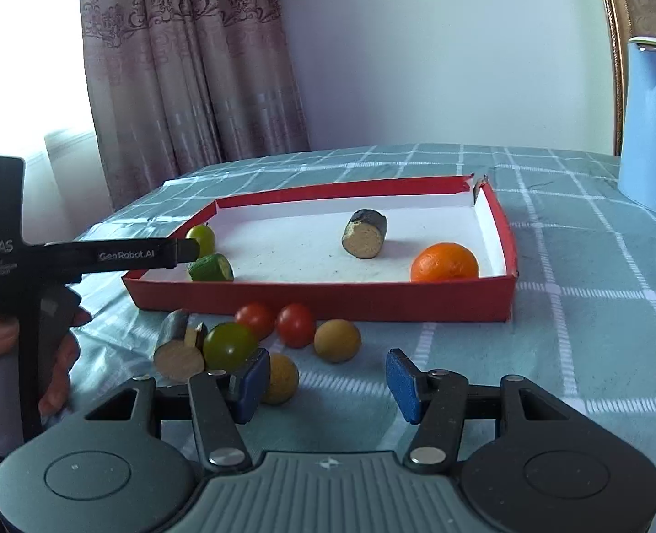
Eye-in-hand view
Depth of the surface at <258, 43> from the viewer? 1.166 m.
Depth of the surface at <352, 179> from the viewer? 0.505 m.
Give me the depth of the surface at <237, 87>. 1.106 m.
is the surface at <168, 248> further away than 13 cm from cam Yep.
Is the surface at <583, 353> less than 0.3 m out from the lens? Yep.
